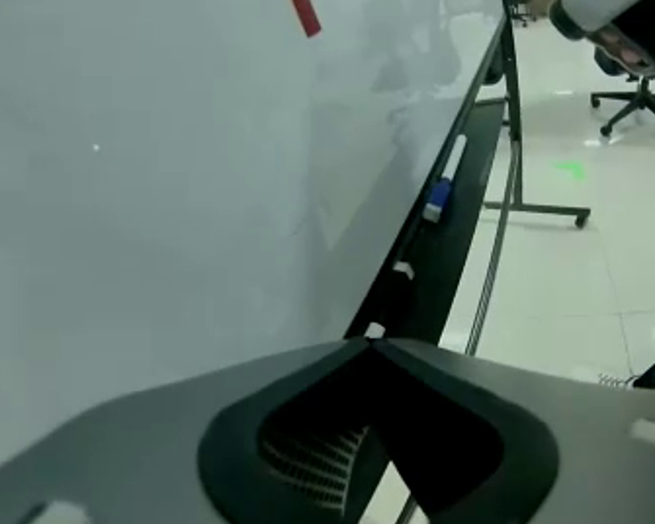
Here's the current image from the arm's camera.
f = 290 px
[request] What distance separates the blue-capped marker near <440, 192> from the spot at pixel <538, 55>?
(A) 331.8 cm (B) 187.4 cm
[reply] A
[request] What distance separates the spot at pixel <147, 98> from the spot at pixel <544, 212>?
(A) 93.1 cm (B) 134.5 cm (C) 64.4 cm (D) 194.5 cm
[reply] B
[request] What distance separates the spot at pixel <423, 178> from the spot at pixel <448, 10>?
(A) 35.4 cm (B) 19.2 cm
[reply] B
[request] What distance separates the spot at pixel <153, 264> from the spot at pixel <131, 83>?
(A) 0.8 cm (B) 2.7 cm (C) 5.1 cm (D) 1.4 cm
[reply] C
